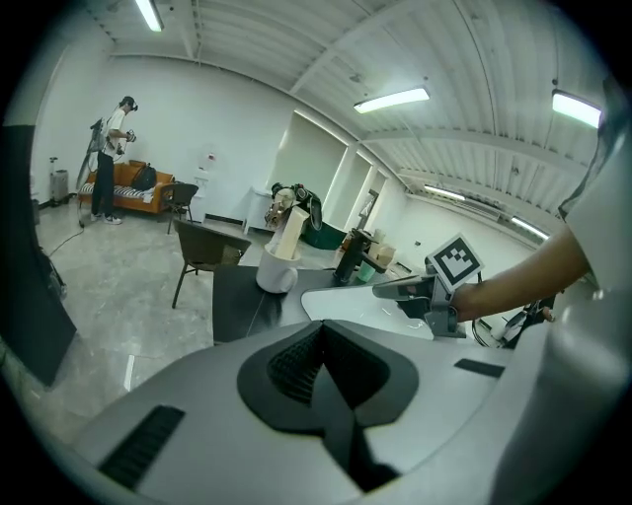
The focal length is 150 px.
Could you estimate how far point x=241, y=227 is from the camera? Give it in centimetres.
265.0 centimetres

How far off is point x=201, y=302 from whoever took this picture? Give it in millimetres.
961 millimetres

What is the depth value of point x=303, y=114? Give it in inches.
94.4 inches

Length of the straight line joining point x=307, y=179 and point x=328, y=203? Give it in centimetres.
83.0 centimetres

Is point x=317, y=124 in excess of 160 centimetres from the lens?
Yes

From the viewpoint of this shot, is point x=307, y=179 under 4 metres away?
Yes

